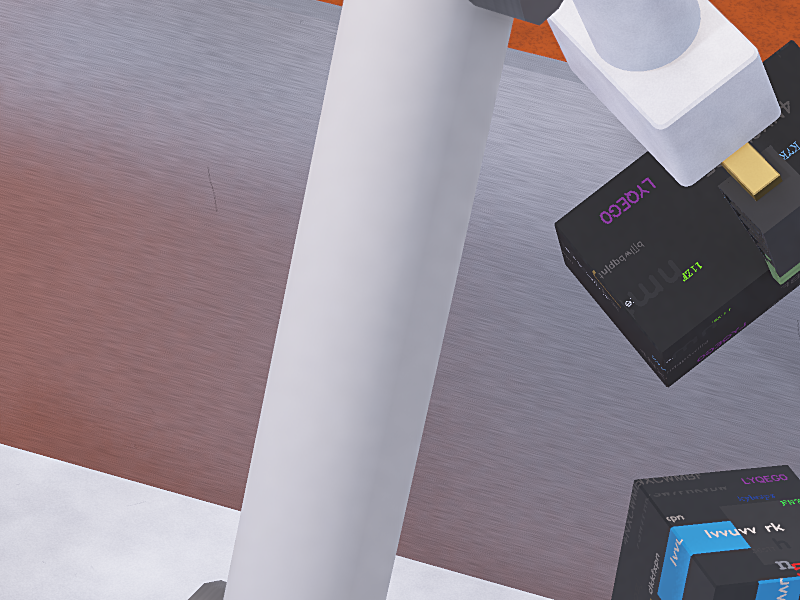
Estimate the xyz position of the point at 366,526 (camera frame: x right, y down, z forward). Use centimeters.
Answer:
(-1.1, 7.5, 109.7)

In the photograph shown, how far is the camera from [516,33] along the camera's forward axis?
160.63 inches

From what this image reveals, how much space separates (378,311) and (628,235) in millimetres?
433

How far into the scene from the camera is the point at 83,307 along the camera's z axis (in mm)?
1735

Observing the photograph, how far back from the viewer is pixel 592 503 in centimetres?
169.4

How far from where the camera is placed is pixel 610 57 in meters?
1.369

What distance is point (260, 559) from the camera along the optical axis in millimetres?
1104

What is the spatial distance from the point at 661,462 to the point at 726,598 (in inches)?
20.18

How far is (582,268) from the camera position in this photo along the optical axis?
1.506 m

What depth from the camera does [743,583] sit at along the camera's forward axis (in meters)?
1.159

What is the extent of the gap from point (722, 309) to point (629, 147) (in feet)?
0.490

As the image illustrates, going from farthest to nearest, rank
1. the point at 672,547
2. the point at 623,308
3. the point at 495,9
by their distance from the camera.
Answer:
the point at 623,308
the point at 672,547
the point at 495,9

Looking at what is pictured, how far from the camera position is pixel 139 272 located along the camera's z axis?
1.715 metres

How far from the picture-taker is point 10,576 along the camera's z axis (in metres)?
1.458

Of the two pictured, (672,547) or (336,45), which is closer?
(336,45)

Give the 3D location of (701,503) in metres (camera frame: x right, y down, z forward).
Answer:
(0.110, 0.074, 1.202)

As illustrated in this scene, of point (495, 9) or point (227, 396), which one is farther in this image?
point (227, 396)

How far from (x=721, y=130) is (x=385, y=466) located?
13.66 inches

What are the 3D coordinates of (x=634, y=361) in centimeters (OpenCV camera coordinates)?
(11.7, 3.1, 165.0)

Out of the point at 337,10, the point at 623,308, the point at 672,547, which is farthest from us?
the point at 337,10

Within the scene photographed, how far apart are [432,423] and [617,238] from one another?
250 millimetres

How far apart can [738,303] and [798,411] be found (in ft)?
0.537
